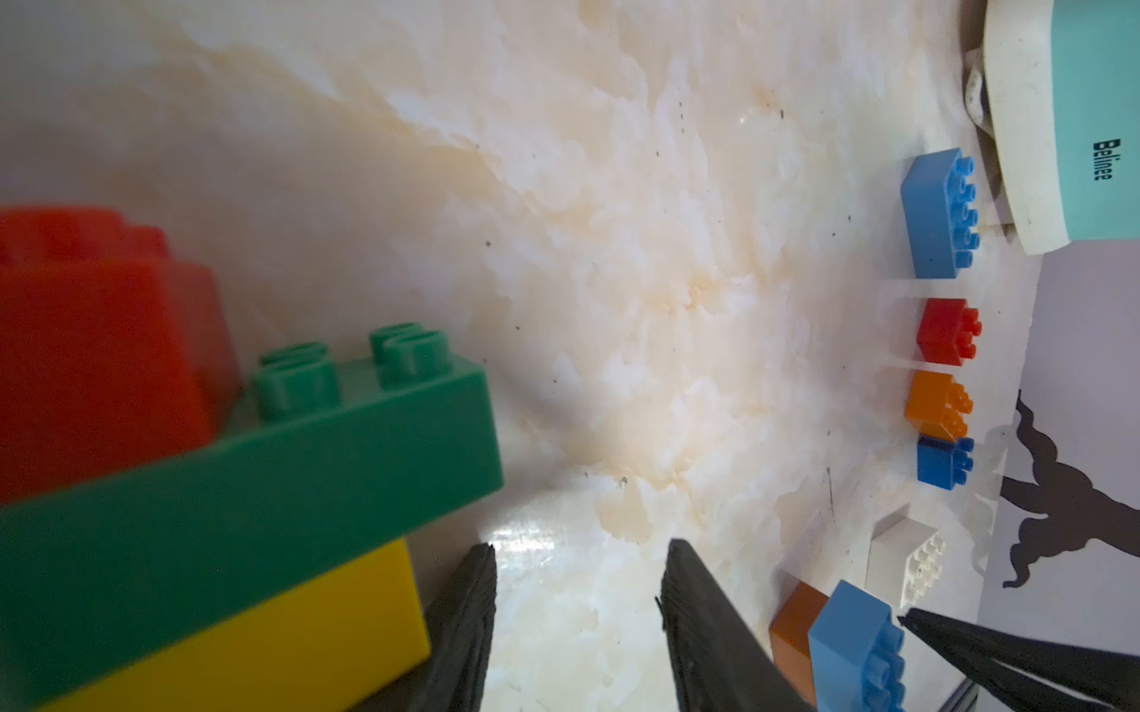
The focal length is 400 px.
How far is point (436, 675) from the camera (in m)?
0.061
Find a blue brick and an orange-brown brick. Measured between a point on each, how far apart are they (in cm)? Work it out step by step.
Blue brick: at (940, 196), depth ~ 21.2 cm
Orange-brown brick: at (793, 621), depth ~ 18.3 cm
Offset in the image plane ~ 21.4 cm
Depth offset = 21.2 - 18.3 = 2.9 cm
Total distance = sqrt(offset in the image plane**2 + depth offset**2) = sqrt(21.4**2 + 2.9**2) = 21.6 cm
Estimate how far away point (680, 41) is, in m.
0.114
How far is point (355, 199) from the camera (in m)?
0.073
